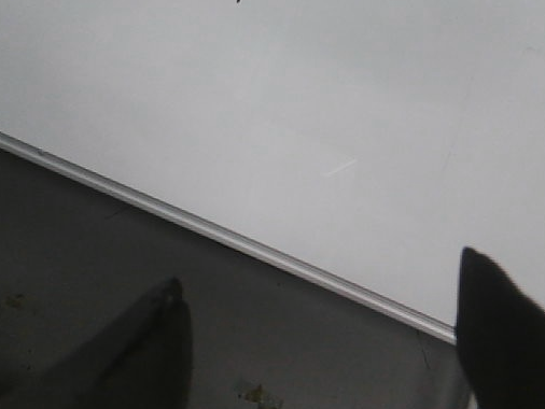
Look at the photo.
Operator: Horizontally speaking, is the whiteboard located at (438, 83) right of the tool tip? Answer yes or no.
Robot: Yes
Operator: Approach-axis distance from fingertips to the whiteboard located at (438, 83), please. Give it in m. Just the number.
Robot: 0.275
